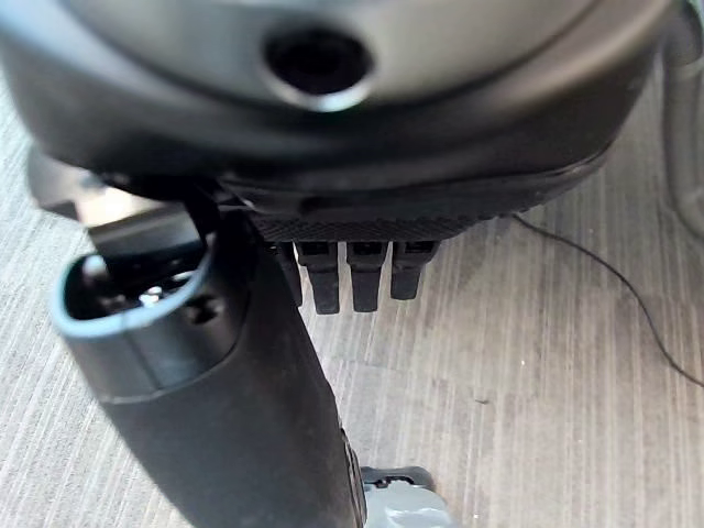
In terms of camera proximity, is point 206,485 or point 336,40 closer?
point 336,40

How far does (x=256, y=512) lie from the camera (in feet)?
0.24

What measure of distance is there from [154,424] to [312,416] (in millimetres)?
33

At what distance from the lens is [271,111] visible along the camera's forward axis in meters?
0.05

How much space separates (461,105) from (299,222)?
4.0 cm

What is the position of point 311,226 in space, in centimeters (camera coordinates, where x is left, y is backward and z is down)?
(0.9, -7.7, -1.1)

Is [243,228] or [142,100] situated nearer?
[142,100]

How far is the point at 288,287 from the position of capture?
7.4 centimetres

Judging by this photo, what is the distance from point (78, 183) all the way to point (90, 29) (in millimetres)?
23

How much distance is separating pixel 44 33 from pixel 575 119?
0.240 ft

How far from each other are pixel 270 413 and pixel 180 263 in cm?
3.2

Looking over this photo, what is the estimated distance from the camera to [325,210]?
67 mm

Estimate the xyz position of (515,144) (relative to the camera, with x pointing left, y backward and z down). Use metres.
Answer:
(-0.026, -0.053, -0.021)

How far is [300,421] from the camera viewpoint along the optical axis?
2.83 inches

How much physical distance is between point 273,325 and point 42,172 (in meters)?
0.04

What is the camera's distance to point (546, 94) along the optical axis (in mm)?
48

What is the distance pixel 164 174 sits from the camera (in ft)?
0.17

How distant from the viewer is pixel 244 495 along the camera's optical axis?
6.9 cm

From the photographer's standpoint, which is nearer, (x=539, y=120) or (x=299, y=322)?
(x=539, y=120)

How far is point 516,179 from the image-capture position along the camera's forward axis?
2.36 inches

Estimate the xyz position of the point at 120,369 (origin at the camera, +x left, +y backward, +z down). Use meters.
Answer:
(0.034, -0.050, 0.014)
